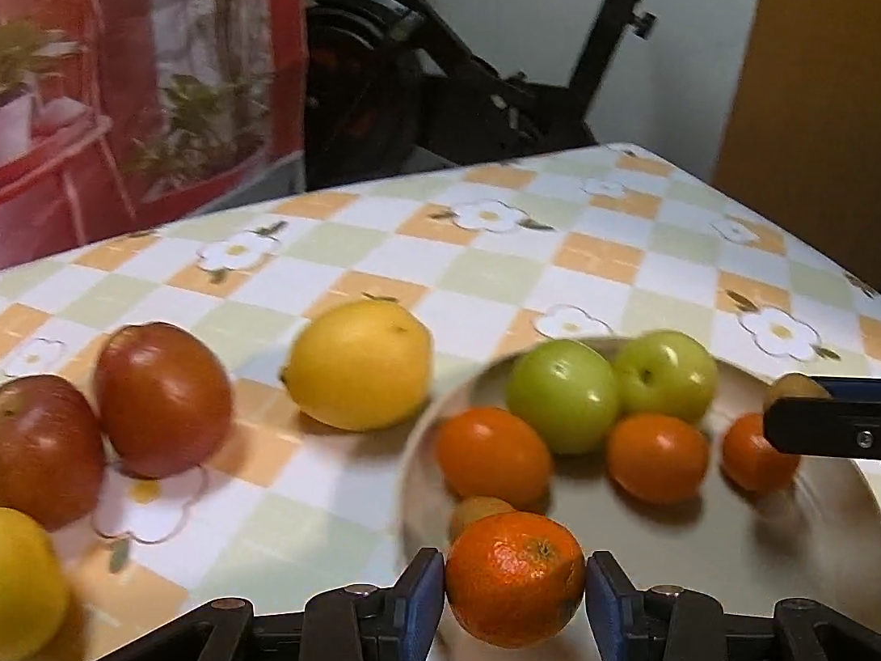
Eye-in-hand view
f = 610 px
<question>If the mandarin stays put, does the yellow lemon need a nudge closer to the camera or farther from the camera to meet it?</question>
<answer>closer</answer>
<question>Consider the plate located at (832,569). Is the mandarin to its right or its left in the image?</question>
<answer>left</answer>
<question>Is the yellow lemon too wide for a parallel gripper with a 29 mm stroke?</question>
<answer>yes</answer>
